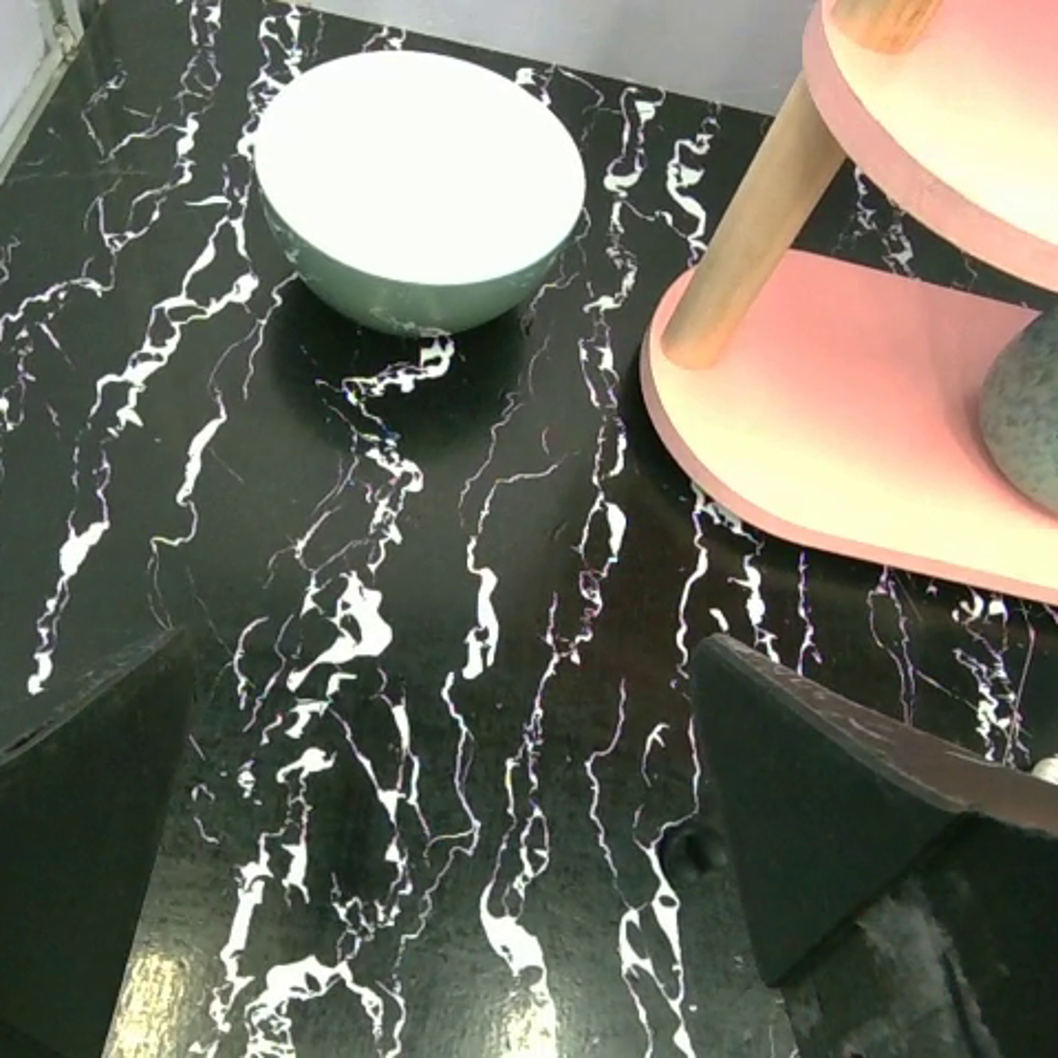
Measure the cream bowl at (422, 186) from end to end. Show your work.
Actual size ≈ 15.4 cm
Edge pixels: (269, 104), (550, 270)
Size in the image = √((550 − 269)² + (270 − 104)²) = 326 px
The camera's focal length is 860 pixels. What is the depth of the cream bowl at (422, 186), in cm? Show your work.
Distance from the camera = focal length × actual size / size in the image = 860 × 15.4 / 326 = 40.6 cm
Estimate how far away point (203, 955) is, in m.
0.307
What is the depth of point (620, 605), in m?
0.392
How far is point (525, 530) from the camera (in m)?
0.403
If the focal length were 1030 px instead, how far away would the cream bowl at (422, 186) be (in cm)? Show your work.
Distance from the camera = focal length × actual size / size in the image = 1030 × 15.4 / 326 = 48.7 cm
